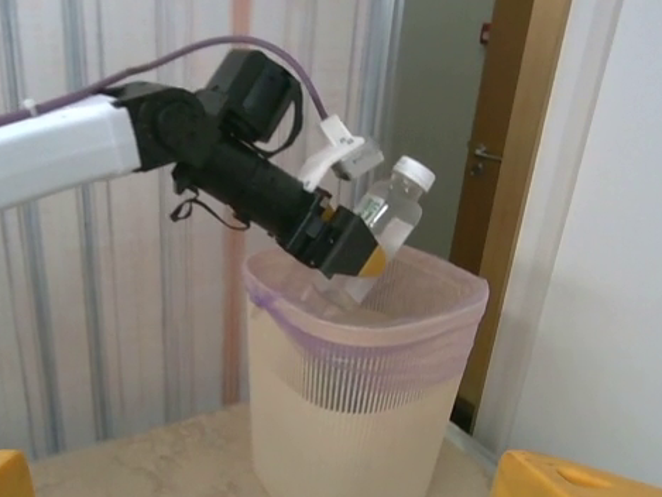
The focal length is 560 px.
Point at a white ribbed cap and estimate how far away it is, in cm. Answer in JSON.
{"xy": [410, 167], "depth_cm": 52.9}
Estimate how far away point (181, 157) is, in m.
0.438
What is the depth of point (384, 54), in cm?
86.0
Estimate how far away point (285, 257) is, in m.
0.730
